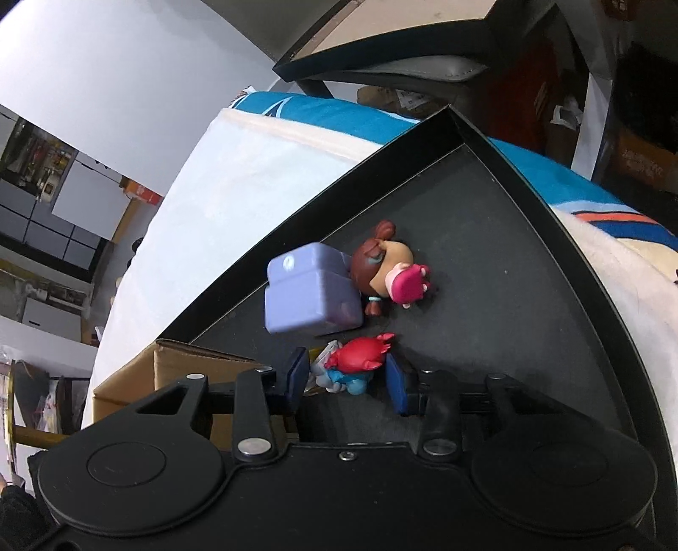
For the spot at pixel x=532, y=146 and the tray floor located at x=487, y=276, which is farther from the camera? the spot at pixel x=532, y=146
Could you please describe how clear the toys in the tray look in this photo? The toys are reasonably clear, though the image is slightly soft and grainy.
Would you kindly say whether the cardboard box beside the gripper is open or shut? It is open.
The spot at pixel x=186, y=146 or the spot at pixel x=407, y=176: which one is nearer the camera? the spot at pixel x=407, y=176
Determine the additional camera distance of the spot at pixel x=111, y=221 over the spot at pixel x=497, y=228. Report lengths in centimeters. approximately 189.5 centimeters
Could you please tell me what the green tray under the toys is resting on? The tray is actually black, and it is resting on a white and blue patterned cloth.
